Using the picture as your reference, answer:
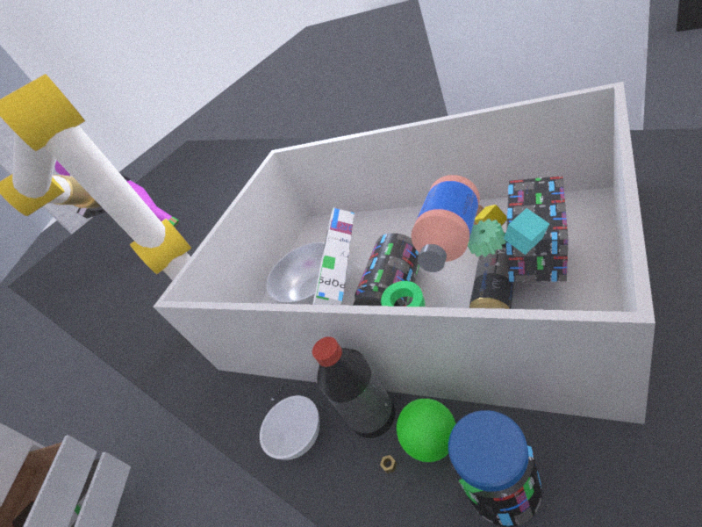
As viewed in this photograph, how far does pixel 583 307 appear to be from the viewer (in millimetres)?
559

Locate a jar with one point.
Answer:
(388, 270)

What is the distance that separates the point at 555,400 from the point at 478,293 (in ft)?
0.522

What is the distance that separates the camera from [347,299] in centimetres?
73.6

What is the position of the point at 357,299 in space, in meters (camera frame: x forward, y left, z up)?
(0.623, -0.009, -0.052)

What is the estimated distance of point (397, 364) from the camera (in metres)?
0.523

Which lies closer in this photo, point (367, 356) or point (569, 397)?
point (569, 397)

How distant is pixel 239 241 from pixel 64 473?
1.060m

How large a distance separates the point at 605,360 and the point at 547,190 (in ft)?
0.847

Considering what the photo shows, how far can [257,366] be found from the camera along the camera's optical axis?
67.1cm

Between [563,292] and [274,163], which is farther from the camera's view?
[274,163]

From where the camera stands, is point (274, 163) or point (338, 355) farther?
point (274, 163)

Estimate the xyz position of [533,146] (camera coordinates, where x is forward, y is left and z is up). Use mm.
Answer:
(680, -284, 183)

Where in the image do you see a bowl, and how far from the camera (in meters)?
(296, 275), 0.815 meters

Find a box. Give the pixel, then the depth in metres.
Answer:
(554,240), 0.508 metres

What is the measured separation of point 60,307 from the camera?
1124 mm

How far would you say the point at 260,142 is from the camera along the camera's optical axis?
1411mm

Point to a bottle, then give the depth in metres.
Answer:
[353,388], 0.478 metres

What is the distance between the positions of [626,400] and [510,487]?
0.507 ft

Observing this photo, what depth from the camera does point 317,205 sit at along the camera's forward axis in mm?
935

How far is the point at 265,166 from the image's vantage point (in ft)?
2.762
